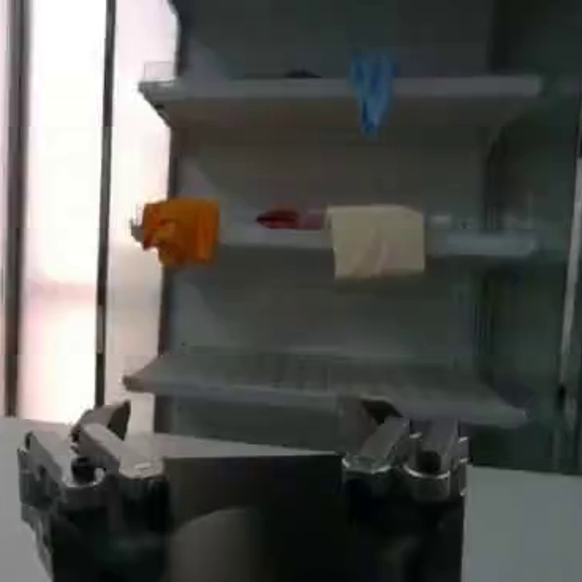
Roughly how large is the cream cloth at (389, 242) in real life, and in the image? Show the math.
Actual size ≈ 19.2 cm
Edges: (332, 242), (424, 242)
Size in the image = 424 - 332 = 92 px
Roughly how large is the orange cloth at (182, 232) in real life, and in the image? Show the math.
Actual size ≈ 17.6 cm
Edges: (143, 232), (217, 232)
Size in the image = 217 - 143 = 74 px
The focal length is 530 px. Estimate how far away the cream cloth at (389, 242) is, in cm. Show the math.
Depth = focal length × actual size / size in the image = 530 × 19.2 / 92 = 110.6 cm
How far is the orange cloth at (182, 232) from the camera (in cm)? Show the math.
Depth = focal length × actual size / size in the image = 530 × 17.6 / 74 = 126.1 cm
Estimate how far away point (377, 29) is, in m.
1.482
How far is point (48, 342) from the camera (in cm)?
196.7
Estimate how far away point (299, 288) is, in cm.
153.1
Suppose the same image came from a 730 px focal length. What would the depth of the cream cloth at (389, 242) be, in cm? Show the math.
Depth = focal length × actual size / size in the image = 730 × 19.2 / 92 = 152.3 cm
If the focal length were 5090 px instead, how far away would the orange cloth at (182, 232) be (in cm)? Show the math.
Depth = focal length × actual size / size in the image = 5090 × 17.6 / 74 = 1210.6 cm
